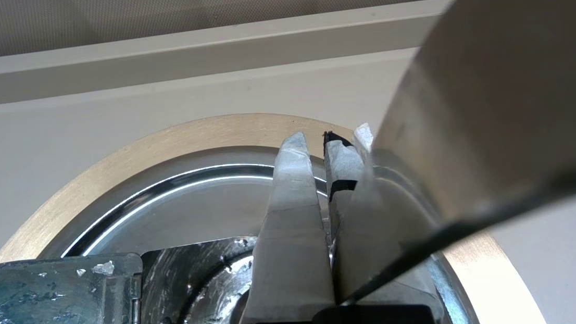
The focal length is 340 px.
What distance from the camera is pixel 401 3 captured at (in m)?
0.217

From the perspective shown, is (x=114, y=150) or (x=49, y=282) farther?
(x=114, y=150)

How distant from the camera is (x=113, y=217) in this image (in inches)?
7.22

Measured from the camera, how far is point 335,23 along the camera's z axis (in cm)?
21.0

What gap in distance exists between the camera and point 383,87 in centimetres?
22.6

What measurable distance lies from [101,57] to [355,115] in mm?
162

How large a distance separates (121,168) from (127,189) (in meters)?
0.013

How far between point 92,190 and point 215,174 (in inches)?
2.65

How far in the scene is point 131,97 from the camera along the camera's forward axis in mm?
227

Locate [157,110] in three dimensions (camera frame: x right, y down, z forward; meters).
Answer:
(-0.088, -0.035, 0.225)

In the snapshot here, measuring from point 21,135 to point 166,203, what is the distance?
0.120 m

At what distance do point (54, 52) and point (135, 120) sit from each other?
0.061 metres

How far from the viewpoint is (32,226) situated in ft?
0.577

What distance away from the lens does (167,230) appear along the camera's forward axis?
0.184m

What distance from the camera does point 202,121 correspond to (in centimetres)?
20.4

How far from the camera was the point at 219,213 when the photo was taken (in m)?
0.187

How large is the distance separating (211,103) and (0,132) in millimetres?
140

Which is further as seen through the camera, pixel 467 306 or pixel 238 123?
pixel 238 123

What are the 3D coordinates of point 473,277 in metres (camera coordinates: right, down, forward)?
(0.085, 0.053, 0.152)

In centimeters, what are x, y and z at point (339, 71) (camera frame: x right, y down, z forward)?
(3.6, -6.3, 22.9)

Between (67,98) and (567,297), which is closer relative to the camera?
(567,297)
